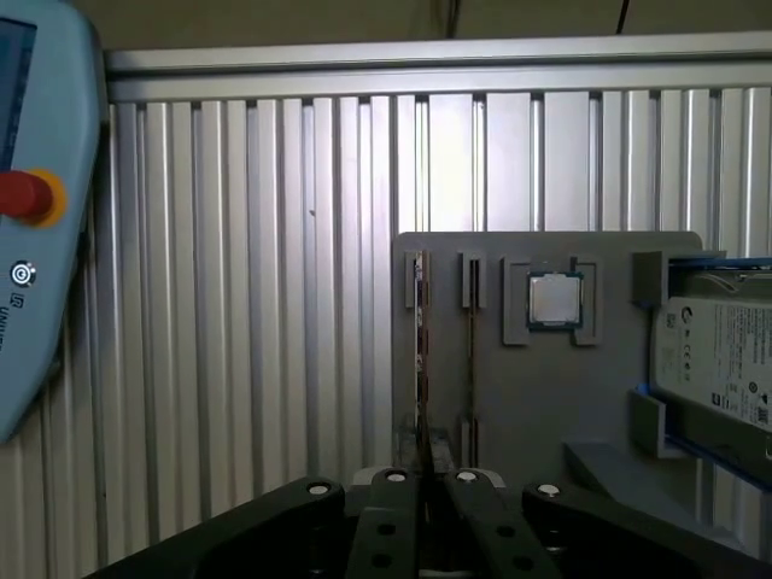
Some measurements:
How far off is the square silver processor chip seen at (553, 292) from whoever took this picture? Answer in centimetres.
30.7 cm, roughly.

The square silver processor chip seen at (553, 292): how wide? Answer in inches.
Looks like 1.3 in.

